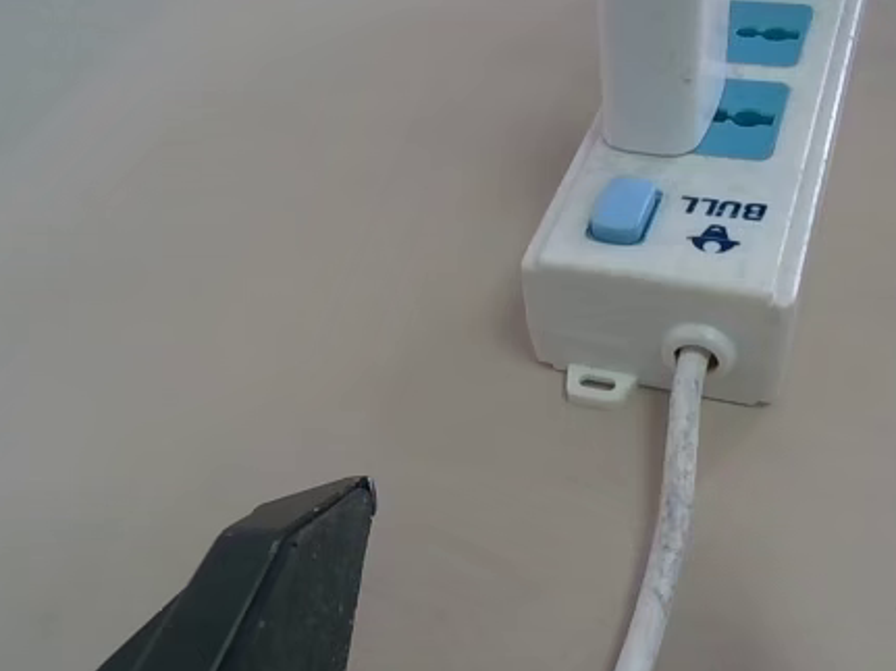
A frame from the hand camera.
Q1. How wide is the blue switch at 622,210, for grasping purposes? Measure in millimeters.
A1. 12

